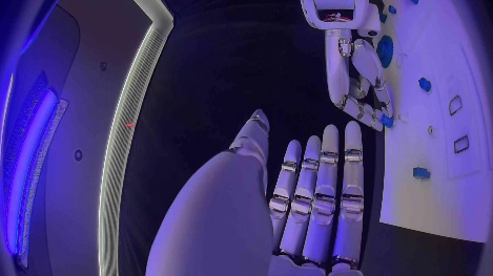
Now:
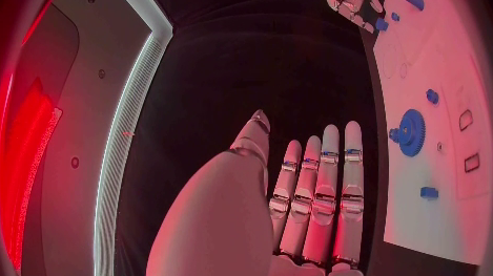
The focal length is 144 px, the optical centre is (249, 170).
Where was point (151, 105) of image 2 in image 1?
[153, 96]
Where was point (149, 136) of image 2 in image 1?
[152, 127]
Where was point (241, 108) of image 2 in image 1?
[243, 97]
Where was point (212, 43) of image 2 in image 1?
[214, 33]
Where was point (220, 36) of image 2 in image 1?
[221, 26]
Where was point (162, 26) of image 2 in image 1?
[163, 17]
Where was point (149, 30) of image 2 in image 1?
[150, 21]
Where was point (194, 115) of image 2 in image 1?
[197, 105]
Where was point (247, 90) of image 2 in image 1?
[249, 80]
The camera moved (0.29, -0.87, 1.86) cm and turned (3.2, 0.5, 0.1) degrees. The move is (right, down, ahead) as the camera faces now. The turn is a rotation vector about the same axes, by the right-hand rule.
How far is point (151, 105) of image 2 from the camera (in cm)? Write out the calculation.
Same point in image 1: (153, 96)
Lens distortion: too large to triangulate
Estimated depth ~ 100.7 cm
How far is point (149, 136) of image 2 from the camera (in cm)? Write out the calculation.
Same point in image 1: (152, 127)
Lens distortion: too large to triangulate
Estimated depth ~ 92.3 cm
